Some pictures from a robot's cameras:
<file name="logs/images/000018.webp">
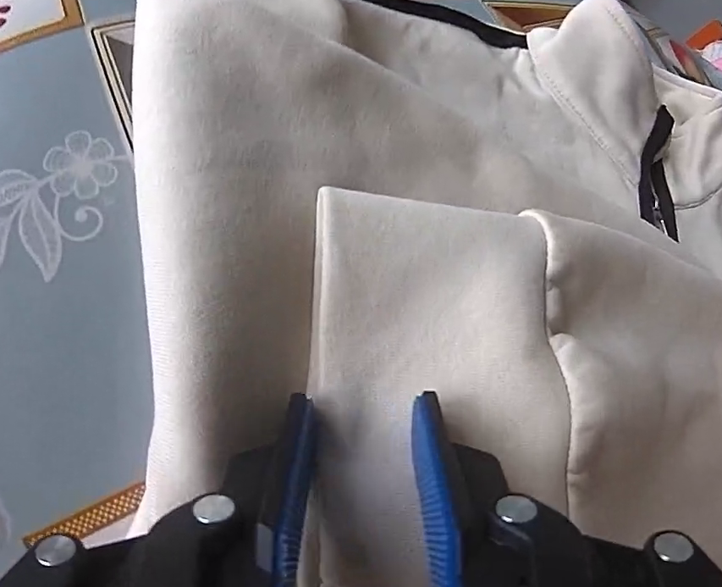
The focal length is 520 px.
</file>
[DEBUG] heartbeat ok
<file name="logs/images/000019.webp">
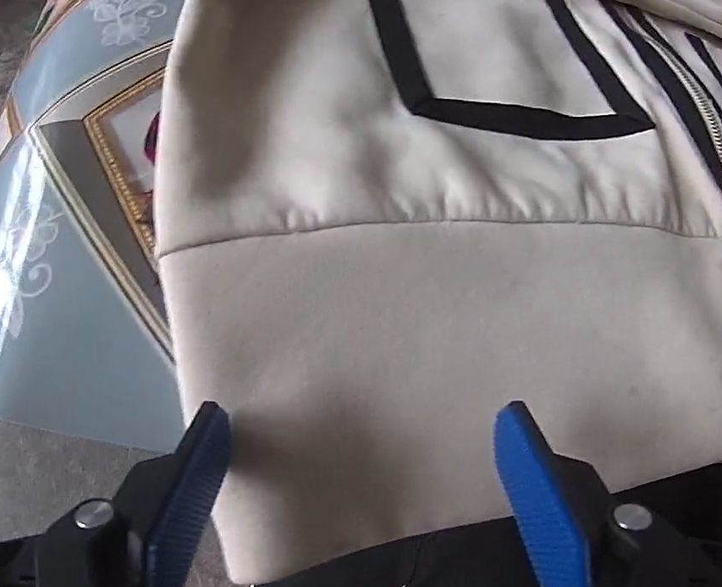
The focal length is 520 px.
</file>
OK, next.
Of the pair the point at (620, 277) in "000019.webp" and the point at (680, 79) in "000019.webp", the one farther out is the point at (680, 79) in "000019.webp".
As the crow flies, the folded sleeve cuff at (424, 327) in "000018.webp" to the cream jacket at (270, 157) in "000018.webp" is 6.0 centimeters.
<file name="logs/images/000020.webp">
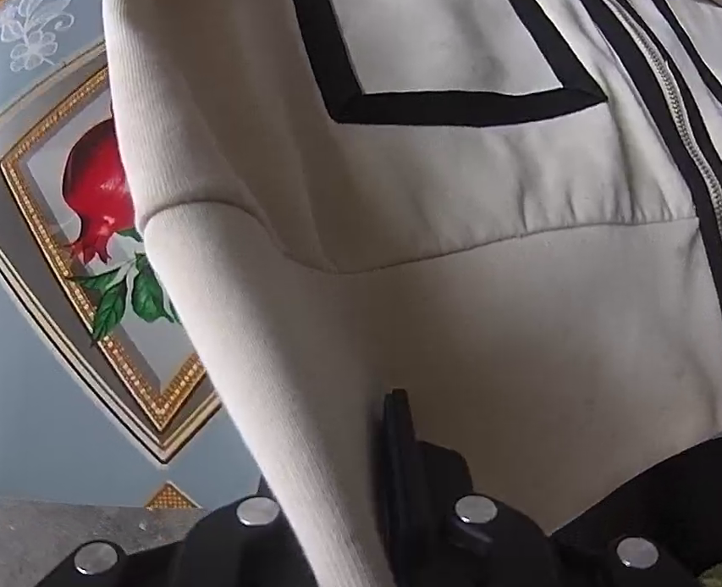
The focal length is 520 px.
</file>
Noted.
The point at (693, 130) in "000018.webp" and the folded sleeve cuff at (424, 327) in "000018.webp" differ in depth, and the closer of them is the folded sleeve cuff at (424, 327) in "000018.webp".
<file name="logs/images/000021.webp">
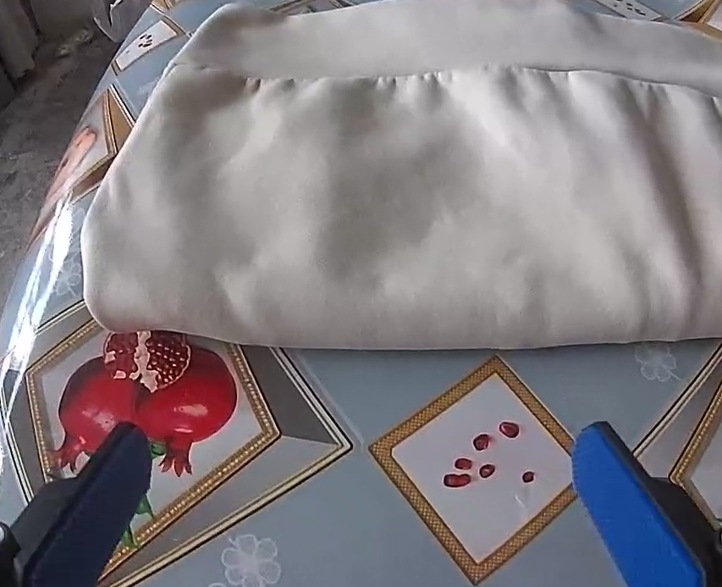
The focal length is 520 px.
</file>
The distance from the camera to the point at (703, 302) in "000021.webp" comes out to 19.9 centimeters.
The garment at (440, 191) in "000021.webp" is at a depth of 24.1 centimeters.
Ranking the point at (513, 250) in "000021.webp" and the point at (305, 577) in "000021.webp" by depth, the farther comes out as the point at (513, 250) in "000021.webp".
